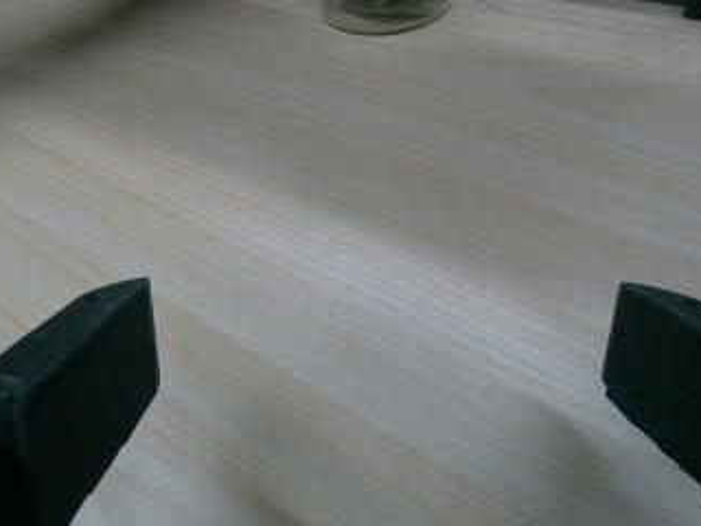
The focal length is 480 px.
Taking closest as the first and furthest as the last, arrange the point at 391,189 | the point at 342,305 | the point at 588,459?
the point at 588,459 → the point at 342,305 → the point at 391,189

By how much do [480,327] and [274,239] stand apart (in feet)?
0.22

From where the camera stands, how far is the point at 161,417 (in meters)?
0.12

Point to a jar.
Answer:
(388, 12)

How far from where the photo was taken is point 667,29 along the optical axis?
0.638 ft

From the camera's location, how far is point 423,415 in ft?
0.37

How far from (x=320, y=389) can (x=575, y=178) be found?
0.10 meters

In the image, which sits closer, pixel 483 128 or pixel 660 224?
pixel 660 224

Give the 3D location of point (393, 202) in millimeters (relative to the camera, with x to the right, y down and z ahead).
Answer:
(14, -19, 154)

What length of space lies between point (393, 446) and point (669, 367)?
59 mm

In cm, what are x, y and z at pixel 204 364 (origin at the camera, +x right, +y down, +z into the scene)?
(-3.9, 2.7, 12.6)

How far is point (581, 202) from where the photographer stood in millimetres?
148

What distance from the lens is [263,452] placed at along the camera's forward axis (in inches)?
4.38

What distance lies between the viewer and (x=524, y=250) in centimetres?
13.9

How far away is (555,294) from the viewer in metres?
0.13

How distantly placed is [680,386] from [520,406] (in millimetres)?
43

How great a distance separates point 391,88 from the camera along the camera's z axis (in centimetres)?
18.9

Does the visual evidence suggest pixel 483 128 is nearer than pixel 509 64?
Yes
